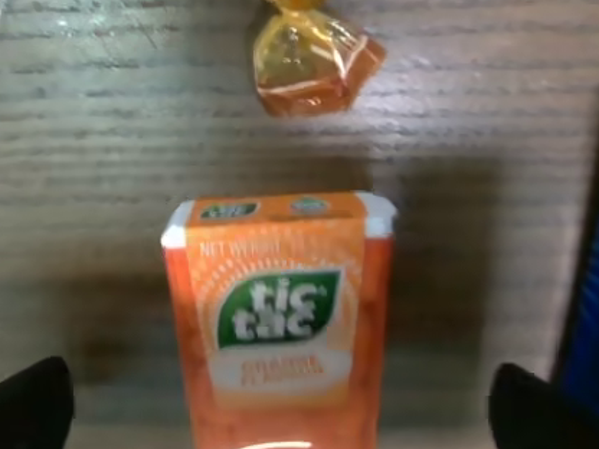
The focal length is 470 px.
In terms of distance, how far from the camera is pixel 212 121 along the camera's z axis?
83 millimetres

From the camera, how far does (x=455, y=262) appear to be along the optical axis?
100mm

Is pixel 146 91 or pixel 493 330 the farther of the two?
pixel 493 330

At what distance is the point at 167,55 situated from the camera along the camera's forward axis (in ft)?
0.256

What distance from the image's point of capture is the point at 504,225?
0.323ft

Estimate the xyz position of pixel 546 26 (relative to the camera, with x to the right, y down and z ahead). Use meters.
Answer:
(0.044, -0.036, 0.085)

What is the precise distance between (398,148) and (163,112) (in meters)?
0.044

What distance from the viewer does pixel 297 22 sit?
0.244 ft

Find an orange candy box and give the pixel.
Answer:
(280, 334)

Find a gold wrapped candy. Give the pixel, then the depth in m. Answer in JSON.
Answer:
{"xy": [310, 56], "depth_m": 0.076}

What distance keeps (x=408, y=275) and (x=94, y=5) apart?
78 millimetres

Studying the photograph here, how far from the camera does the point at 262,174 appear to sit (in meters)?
0.088

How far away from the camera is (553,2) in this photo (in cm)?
8.4

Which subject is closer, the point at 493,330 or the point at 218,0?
the point at 218,0

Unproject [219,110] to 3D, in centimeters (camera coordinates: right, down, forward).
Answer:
(-1.4, -2.1, 8.3)

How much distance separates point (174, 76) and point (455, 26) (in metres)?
0.050

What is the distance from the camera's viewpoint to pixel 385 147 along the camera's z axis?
90 mm

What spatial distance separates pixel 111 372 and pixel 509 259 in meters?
0.088
